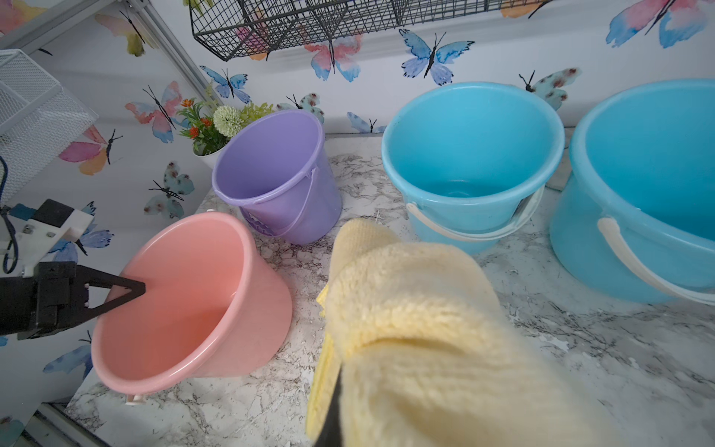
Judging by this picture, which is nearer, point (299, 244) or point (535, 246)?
point (535, 246)

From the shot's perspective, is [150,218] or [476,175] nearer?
[476,175]

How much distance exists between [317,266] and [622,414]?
0.452 meters

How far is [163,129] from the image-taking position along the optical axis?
0.647 meters

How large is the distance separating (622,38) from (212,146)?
2.636ft

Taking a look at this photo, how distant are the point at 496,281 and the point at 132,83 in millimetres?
855

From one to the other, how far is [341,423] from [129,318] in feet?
1.380

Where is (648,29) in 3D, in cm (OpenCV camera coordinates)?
(44.0, -27.3, 37.8)

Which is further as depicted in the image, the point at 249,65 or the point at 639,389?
the point at 249,65

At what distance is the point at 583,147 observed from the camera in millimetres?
265

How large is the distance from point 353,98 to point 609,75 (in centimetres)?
48.9

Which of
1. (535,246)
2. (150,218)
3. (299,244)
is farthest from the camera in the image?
(150,218)

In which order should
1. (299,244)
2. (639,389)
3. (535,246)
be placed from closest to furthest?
1. (639,389)
2. (535,246)
3. (299,244)

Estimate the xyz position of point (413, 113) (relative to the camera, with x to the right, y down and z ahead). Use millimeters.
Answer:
(84, -154, 379)

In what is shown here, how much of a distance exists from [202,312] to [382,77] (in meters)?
0.567

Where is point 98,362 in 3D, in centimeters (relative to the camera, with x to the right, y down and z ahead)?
(-28.2, 14.2, 27.0)

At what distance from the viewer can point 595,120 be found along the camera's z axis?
0.284 m

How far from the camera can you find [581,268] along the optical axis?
33.0cm

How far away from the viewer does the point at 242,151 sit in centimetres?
48.1

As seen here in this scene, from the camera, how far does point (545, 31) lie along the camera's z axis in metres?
0.414

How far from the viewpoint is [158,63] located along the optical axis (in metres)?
0.615

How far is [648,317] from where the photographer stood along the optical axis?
0.323m

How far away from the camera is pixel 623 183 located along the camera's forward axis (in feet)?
1.162
